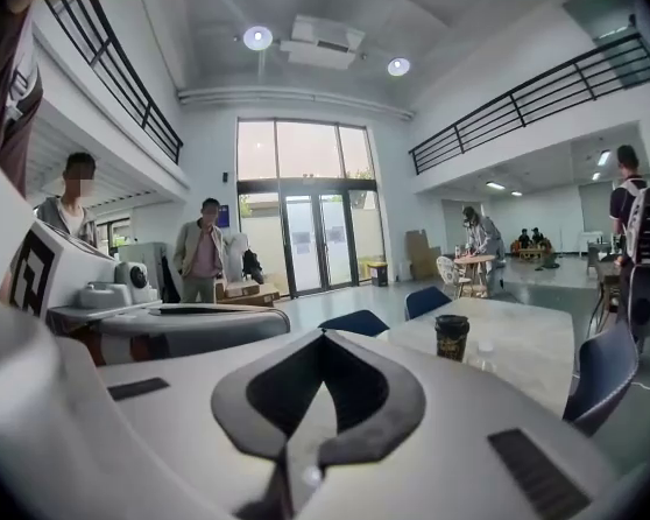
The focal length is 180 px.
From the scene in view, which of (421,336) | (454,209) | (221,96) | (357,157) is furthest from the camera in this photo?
(454,209)

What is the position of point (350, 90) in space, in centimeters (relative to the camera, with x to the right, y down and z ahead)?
(68.4, -465.9, 357.0)

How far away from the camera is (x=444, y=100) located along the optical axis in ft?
9.291

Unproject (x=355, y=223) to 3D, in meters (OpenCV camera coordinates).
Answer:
(0.786, -0.932, 4.346)

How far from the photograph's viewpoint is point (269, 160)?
358.0cm

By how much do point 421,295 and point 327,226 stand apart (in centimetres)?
345.9

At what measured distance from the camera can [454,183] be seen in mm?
4247

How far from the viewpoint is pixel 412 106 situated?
12.060 feet

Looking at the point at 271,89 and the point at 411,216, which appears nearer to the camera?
the point at 271,89

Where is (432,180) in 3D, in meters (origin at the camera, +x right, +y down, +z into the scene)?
(2.832, -2.056, 3.873)

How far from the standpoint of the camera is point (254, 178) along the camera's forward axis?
3503mm

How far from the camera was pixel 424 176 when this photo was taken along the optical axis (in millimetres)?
4084

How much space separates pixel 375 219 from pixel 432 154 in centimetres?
244.3

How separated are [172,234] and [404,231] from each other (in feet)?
17.952

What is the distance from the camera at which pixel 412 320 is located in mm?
771

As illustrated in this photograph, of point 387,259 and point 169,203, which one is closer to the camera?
point 169,203

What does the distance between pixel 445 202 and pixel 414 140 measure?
7.814ft

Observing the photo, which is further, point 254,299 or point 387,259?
point 387,259

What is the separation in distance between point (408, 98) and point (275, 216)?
5.196 meters

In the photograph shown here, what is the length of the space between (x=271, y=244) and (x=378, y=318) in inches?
133.77

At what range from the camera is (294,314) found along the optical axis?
3.063 meters

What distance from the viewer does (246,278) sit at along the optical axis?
3.195m

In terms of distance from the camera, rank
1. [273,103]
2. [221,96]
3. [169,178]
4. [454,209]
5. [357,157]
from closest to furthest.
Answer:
[169,178], [221,96], [273,103], [357,157], [454,209]
